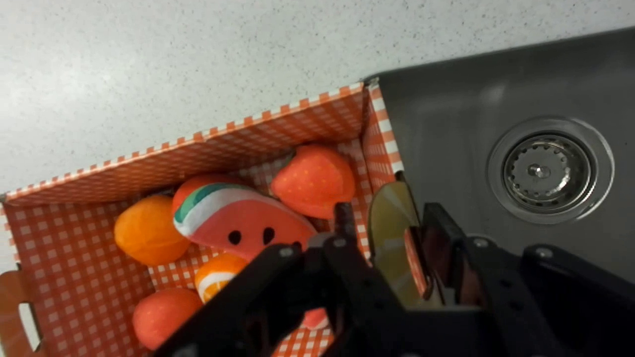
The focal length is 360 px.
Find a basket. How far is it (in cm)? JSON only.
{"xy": [82, 283], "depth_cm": 27.5}
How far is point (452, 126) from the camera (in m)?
0.257
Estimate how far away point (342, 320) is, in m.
0.103
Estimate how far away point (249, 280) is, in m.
0.105
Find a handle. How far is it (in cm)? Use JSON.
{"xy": [16, 341], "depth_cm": 22.5}
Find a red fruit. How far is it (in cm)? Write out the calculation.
Location: (314, 182)
Endpoints: (295, 211), (339, 154)
Size in the image = √((339 - 295)² + (211 - 154)²) = 72 px
Real size ≈ 4.6 cm
Depth = focal length × real size / size in the image = 360 × 4.6 / 72 = 23.0 cm
